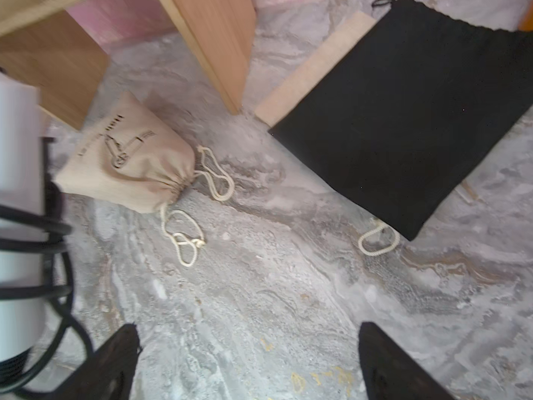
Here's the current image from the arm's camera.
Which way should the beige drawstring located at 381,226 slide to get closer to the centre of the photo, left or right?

left

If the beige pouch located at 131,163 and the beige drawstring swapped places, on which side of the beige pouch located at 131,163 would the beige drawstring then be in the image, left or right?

left

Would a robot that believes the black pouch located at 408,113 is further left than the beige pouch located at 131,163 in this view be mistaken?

yes

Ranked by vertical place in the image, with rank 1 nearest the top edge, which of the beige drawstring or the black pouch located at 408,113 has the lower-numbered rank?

the black pouch

